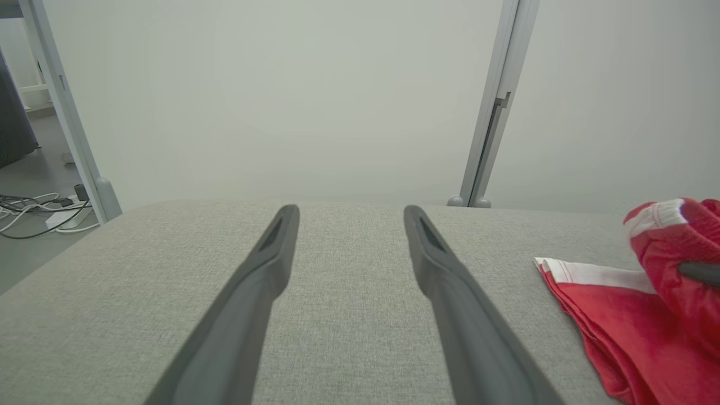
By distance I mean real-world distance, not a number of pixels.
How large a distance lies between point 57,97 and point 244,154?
0.502 meters

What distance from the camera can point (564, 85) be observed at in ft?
1.942

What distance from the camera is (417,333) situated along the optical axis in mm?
216

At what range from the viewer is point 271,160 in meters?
0.703

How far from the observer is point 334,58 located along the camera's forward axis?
1.923ft

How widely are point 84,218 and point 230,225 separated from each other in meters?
1.082

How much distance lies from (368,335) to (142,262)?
0.831ft

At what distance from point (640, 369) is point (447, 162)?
1.815 feet

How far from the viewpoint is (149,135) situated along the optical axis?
68.4 cm

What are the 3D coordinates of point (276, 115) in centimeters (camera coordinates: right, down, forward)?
(-19.6, -18.7, 64.9)

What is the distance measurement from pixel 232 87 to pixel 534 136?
27.96 inches

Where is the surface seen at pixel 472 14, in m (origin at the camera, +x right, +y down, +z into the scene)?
(0.223, -0.359, 0.539)

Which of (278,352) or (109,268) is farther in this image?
(109,268)

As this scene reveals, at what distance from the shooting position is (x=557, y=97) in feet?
1.984

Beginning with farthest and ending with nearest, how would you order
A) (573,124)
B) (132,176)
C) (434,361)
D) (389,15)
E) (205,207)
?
(132,176) > (573,124) > (389,15) > (205,207) > (434,361)

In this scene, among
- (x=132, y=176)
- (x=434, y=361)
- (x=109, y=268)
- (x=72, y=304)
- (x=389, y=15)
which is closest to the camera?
(x=434, y=361)

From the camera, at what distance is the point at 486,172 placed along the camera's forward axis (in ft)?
2.291

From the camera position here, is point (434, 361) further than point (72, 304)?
No

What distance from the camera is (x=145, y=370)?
18.5 cm

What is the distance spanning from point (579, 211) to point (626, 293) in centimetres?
62.0

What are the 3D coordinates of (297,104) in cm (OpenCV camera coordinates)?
(-14.3, -20.8, 63.4)

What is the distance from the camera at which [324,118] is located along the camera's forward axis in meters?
0.647

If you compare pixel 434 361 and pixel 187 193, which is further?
pixel 187 193
